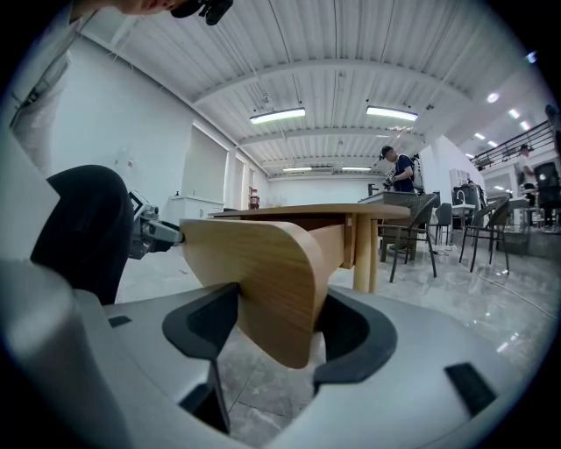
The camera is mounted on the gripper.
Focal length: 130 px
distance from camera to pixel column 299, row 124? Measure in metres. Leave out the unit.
2.93
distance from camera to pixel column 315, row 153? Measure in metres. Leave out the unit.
4.39
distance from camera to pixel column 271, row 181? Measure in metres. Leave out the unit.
5.94
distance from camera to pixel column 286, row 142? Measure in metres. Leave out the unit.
3.55
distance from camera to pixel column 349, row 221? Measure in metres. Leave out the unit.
0.24
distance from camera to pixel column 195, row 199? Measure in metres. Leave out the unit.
1.97
